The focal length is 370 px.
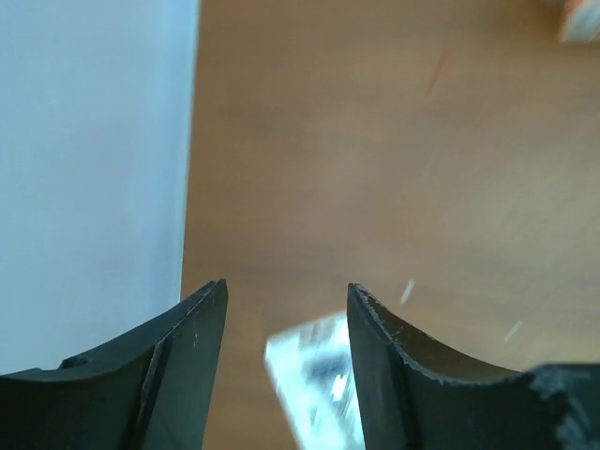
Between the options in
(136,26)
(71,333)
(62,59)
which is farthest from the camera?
(136,26)

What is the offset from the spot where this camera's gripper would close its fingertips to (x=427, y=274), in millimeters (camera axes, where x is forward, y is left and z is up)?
(155, -110, -14)

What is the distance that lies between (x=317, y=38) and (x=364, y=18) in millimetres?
43

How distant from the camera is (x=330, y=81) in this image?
0.317 m

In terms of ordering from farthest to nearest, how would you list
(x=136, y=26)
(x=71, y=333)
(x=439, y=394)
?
(x=136, y=26), (x=71, y=333), (x=439, y=394)

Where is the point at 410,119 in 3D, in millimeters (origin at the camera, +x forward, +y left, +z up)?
(301, -86, 90)

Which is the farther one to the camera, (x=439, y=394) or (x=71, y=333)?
(x=71, y=333)

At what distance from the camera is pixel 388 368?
7.2cm

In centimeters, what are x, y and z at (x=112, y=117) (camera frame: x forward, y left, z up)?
(30.3, 16.2, 9.2)

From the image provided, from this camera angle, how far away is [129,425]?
0.062 metres

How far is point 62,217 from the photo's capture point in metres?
0.269

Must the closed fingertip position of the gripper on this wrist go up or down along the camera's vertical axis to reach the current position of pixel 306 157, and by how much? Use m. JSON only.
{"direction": "up", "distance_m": 0.088}

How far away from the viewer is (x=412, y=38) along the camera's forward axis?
0.974 feet

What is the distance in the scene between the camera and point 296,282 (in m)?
0.335

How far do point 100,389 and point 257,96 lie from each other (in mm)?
318

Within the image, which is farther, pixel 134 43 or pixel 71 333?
pixel 134 43

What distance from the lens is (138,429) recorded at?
66 mm

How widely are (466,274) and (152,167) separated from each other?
300 millimetres

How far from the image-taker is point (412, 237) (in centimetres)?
30.5

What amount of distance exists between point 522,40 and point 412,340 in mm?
291

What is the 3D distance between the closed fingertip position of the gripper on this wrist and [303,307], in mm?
192

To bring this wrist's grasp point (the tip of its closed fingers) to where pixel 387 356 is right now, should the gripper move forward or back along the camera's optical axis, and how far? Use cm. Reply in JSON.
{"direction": "back", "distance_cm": 7.2}

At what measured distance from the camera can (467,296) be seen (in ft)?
0.972

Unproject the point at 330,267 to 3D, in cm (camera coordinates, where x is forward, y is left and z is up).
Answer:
(32.5, -2.2, -3.5)

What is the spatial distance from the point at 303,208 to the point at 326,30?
156 mm

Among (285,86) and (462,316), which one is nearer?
(462,316)

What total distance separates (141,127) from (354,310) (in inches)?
11.84
